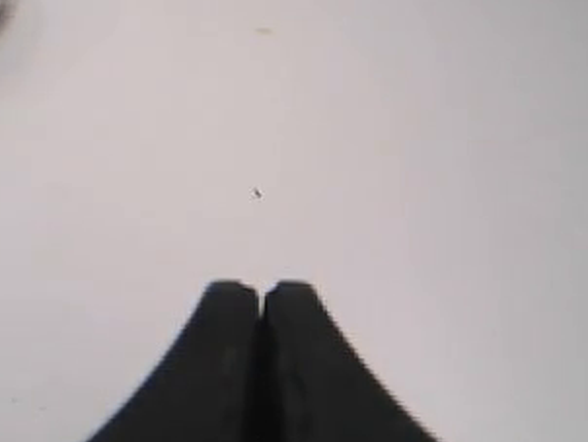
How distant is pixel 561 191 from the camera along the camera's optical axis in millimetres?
456

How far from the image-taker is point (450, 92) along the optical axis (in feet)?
1.693

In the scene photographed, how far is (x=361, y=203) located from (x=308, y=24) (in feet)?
0.562

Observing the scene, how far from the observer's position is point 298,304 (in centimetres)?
11.0

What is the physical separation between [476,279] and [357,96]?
5.63 inches

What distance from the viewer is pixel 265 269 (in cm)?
38.9

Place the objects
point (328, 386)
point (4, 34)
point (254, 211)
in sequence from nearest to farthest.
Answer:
point (328, 386)
point (254, 211)
point (4, 34)

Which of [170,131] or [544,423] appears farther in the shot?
[170,131]

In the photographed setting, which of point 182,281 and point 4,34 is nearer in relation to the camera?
point 182,281

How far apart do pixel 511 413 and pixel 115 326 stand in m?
0.144

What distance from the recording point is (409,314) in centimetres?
37.9

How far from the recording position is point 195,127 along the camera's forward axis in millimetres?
464

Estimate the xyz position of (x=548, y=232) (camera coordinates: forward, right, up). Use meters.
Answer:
(0.430, 0.111, -0.005)

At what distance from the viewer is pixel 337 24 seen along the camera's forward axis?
0.565m

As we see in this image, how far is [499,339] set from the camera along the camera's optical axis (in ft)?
1.229

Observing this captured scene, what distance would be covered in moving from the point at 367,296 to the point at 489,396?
0.199 ft

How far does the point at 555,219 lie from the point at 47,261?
0.731ft

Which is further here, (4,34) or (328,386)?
(4,34)

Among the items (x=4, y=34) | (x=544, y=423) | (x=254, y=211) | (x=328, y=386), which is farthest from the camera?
(x=4, y=34)

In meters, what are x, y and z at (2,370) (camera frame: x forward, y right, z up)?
(0.334, -0.100, -0.051)

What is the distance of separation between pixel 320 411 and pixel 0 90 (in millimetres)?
420

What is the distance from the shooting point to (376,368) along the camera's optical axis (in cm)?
35.5

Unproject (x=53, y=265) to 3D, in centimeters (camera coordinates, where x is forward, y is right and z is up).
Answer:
(37.6, -9.5, -1.8)
